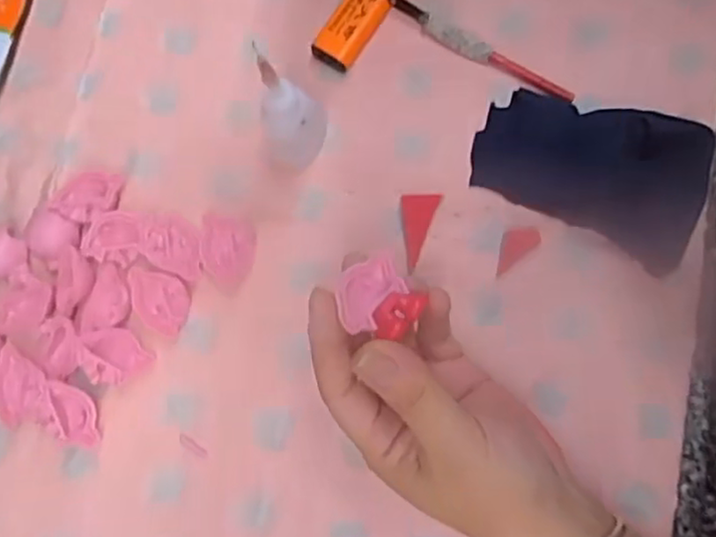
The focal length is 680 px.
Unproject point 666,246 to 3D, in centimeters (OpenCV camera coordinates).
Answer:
(15.7, -1.1, 34.1)

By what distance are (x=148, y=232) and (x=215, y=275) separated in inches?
1.58

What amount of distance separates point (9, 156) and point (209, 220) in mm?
117

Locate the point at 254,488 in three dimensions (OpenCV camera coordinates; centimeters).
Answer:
(-5.2, 11.0, 33.9)

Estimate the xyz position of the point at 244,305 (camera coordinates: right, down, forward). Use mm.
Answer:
(-58, 19, 348)

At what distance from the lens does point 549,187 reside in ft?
1.15

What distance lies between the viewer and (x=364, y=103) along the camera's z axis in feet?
1.21

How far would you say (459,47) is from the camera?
0.37 meters

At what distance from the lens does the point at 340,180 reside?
361 millimetres

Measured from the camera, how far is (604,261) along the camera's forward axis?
0.34 meters

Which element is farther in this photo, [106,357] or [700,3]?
[700,3]

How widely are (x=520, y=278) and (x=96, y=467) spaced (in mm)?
235

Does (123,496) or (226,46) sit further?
(226,46)

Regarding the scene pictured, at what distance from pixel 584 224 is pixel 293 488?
20.0 cm

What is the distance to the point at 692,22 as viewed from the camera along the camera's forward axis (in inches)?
14.66

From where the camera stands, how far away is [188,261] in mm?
346

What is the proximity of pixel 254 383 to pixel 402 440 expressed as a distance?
0.10 metres

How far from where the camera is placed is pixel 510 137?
0.36 metres

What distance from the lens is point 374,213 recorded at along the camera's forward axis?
13.99 inches

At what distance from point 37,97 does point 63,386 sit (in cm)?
16.0
